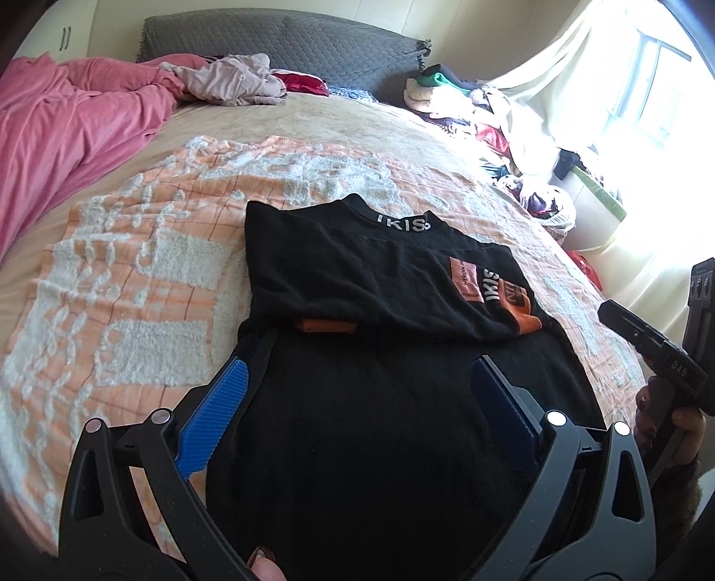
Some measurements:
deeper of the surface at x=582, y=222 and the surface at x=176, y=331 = the surface at x=582, y=222
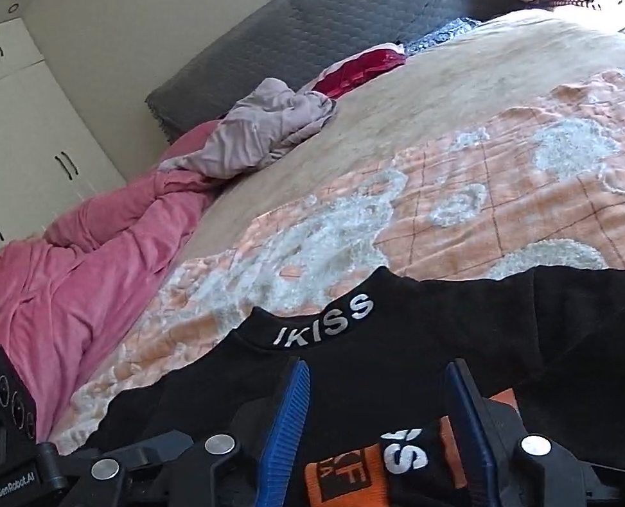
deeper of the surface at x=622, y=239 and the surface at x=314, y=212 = the surface at x=314, y=212
